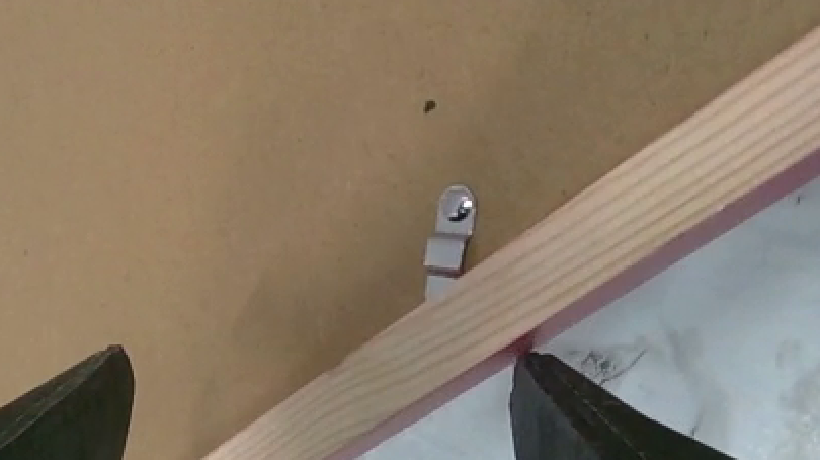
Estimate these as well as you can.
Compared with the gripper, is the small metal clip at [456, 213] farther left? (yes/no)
no
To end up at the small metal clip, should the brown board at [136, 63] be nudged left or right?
right
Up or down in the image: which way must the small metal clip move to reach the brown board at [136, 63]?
up
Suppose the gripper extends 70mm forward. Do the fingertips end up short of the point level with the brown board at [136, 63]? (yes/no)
yes
